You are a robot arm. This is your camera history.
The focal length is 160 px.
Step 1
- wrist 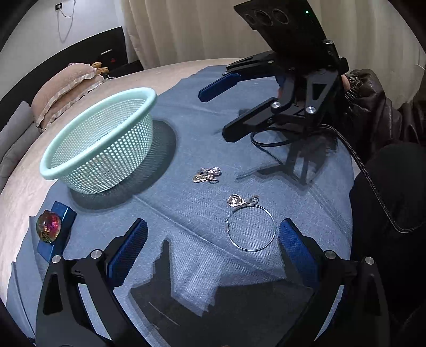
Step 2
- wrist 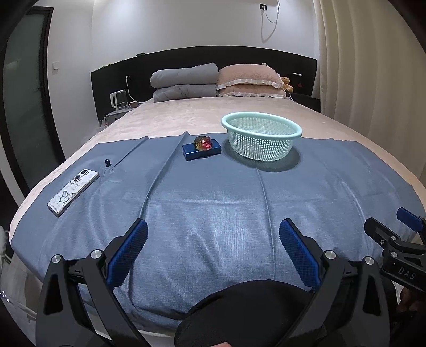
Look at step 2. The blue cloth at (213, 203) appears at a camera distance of 26.9 centimetres.
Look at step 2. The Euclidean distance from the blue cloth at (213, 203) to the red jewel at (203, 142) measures 17.3 centimetres.
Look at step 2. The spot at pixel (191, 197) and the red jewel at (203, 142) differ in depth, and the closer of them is the spot at pixel (191, 197).
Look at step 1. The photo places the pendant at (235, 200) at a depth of 15.9 centimetres.
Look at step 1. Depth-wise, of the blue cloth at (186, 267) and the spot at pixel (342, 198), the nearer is the blue cloth at (186, 267).
